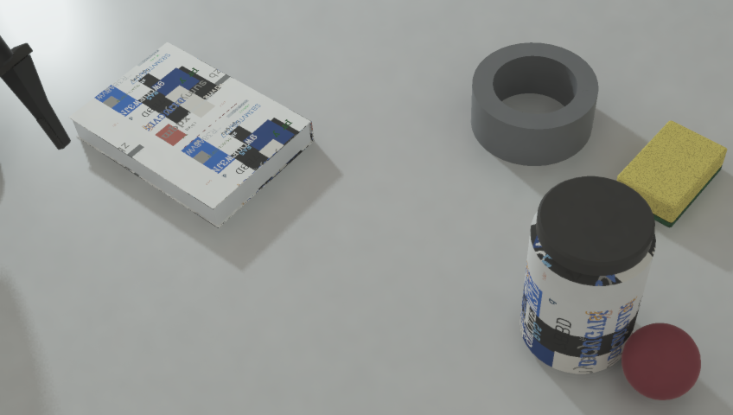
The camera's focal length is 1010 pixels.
distance from the book near x=193, y=132 to the jar near x=586, y=272?
A) 41.2 cm B) 20.6 cm C) 10.3 cm D) 82.5 cm
A
How far from the camera would you say the ball near x=661, y=361 is?
A) 12.7 cm B) 72.3 cm C) 22.7 cm D) 40.5 cm
B
Which is at a greater distance from the camera, the book near x=193, y=132 or the jar near x=586, y=272?
A) the book B) the jar
A
Of the two, the sponge near x=673, y=170 and the surface at x=544, y=322, which is closest to the camera?
A) the sponge near x=673, y=170 B) the surface at x=544, y=322
B
Distance between the surface at x=87, y=118 and the surface at x=554, y=328 please
A) 25.9 cm B) 7.4 cm C) 48.4 cm D) 13.9 cm
C
